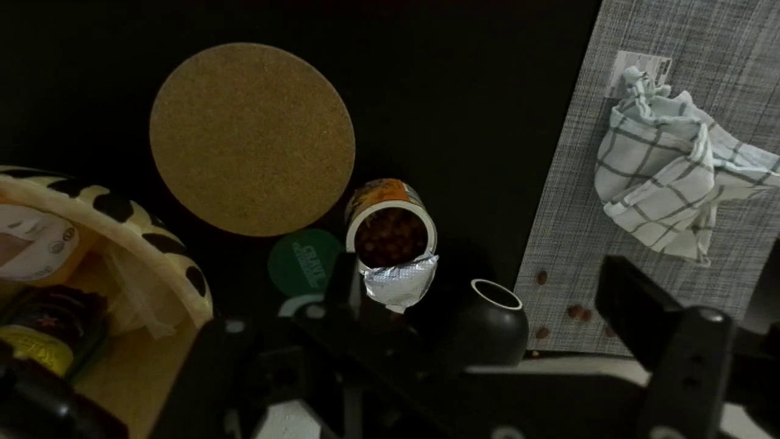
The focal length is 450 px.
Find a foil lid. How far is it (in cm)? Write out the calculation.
Position in the image: (397, 284)
Opposite edges: (367, 295), (432, 278)
Size in pixels = sqrt((432 - 367)**2 + (295 - 278)**2) = 67 px
Physical size ~ 6.3 cm
Distance from the camera = focal length * physical size / size in pixels = 450 * 6.3 / 67 = 42.3 cm
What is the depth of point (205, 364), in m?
0.094
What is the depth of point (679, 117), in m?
0.391
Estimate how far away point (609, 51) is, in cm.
42.4
